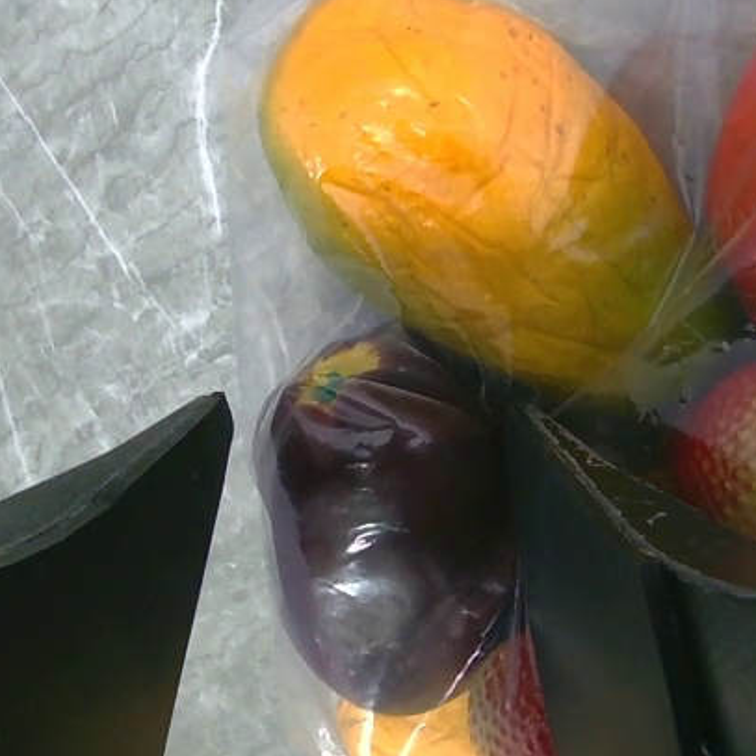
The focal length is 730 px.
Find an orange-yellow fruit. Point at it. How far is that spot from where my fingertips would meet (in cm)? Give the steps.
Where the fingertips would meet: at (364, 418), depth: about 14.9 cm
Orange-yellow fruit: at (459, 169), depth: about 12.2 cm
Ahead = object depth - fingertip depth = 12.2 - 14.9 = -2.7 cm
Right of the fingertips: about 1.7 cm
Down from the fingertips: about -4.5 cm
Total distance = sqrt(ahead^2 + right^2 + down^2) = sqrt((-2.7)^2 + 1.7^2 + (-4.5)^2) = 5.5 cm
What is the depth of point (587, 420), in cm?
13.2
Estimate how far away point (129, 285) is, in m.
0.219
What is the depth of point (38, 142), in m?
0.209
